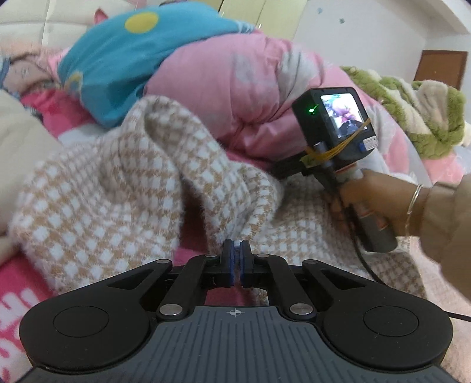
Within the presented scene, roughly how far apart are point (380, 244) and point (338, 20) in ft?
8.18

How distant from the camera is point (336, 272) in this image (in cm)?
8.4

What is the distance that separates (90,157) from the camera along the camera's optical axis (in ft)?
0.49

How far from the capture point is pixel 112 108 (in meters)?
0.24

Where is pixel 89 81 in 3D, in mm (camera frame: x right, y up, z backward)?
(-213, 162, -232)

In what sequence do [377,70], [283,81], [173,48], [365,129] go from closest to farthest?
[365,129] < [173,48] < [283,81] < [377,70]

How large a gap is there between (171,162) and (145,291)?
3.97 inches

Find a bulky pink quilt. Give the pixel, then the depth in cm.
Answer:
(229,88), 27.4 cm

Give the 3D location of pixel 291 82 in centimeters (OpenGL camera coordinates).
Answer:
(8.6, 17.8, -31.0)

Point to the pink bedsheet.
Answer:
[23,294]

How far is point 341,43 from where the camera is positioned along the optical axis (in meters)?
1.69

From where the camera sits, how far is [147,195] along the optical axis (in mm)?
141

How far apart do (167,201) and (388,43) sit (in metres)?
2.81

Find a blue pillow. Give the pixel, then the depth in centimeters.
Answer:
(123, 64), 23.4 centimeters

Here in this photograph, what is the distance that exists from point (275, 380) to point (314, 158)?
0.647 ft

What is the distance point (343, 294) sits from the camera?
64 mm

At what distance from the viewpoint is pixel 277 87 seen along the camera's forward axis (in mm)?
308

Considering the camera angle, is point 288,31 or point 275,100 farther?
point 288,31

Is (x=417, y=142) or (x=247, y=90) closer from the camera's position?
(x=247, y=90)

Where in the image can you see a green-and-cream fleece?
[424, 115]

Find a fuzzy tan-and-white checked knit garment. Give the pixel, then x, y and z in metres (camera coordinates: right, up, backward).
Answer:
(112, 189), at (-0.095, 0.004, -0.147)

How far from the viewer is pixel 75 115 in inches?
10.71
